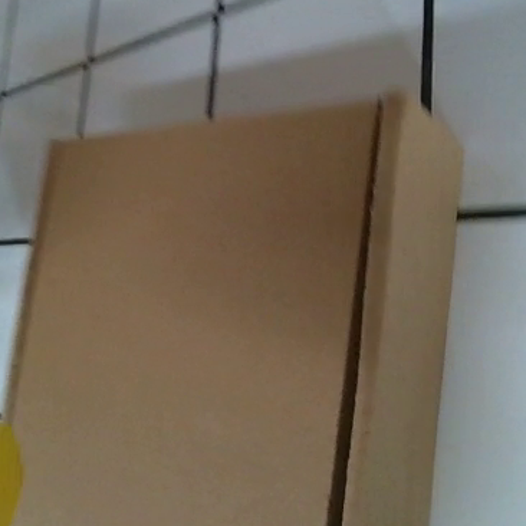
distance from fingertips to the plain brown cardboard paper box seen at column 224, row 395: 64 millimeters
